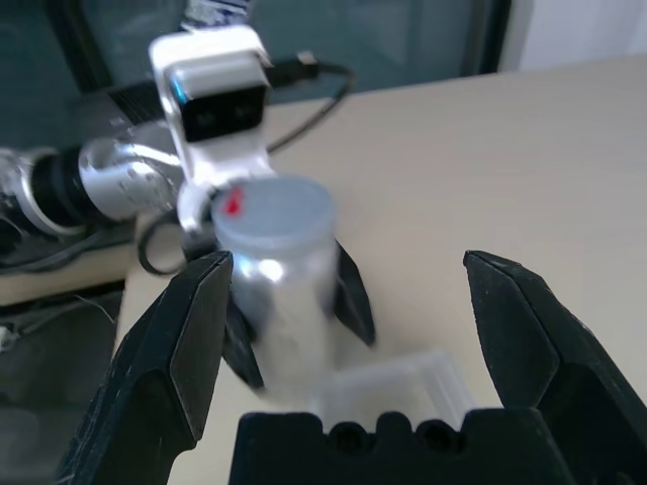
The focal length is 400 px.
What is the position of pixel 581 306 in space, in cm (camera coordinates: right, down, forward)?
(23.7, 5.8, 34.7)

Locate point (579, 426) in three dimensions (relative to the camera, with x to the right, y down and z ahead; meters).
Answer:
(0.050, 0.035, 0.073)

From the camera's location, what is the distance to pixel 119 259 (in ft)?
5.210

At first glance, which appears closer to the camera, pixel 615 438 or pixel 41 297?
pixel 615 438

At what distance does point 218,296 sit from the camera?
0.112m

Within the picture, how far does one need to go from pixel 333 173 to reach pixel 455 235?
8.14 inches

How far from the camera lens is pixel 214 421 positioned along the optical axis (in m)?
0.293

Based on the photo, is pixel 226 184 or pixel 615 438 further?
pixel 226 184

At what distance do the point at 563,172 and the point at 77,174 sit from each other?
1.818 ft

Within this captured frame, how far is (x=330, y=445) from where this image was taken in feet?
0.199

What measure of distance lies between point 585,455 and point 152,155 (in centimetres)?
28.0

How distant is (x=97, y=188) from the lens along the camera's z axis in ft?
0.909

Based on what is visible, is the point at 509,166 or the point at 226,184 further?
the point at 509,166

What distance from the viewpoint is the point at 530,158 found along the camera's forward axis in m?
0.558

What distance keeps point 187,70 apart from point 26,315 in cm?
163.1

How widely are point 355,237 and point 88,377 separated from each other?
1.175 meters

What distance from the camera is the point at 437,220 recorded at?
0.462 m

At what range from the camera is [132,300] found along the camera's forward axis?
37.4cm

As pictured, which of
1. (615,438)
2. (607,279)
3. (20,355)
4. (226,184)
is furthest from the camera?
(20,355)

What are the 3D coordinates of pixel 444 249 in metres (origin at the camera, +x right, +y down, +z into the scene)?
(0.139, 0.009, 0.422)

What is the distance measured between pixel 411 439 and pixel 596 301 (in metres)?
0.375

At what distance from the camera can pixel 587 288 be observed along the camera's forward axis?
0.363 metres

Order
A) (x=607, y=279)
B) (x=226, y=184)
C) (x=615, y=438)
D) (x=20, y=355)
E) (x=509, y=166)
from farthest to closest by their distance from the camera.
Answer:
1. (x=20, y=355)
2. (x=509, y=166)
3. (x=607, y=279)
4. (x=226, y=184)
5. (x=615, y=438)
